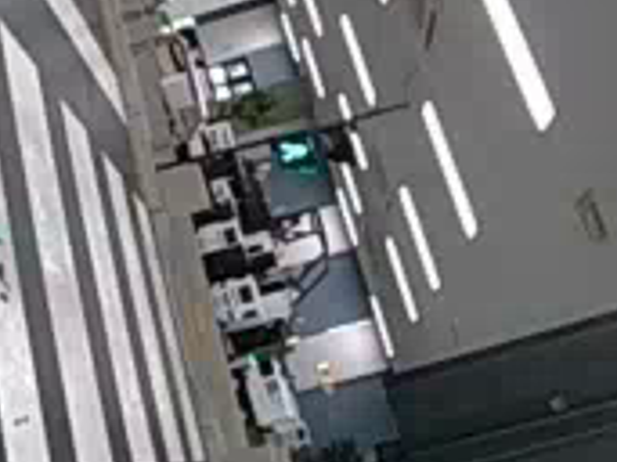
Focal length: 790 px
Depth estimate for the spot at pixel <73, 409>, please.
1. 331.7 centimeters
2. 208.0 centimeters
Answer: 1.
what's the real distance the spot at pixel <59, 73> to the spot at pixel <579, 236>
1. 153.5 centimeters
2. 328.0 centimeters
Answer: 2.
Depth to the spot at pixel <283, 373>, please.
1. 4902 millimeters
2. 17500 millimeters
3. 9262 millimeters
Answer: 3.
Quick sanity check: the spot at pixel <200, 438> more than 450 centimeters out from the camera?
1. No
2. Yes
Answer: 2.
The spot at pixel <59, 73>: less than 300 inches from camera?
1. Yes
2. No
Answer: 1.
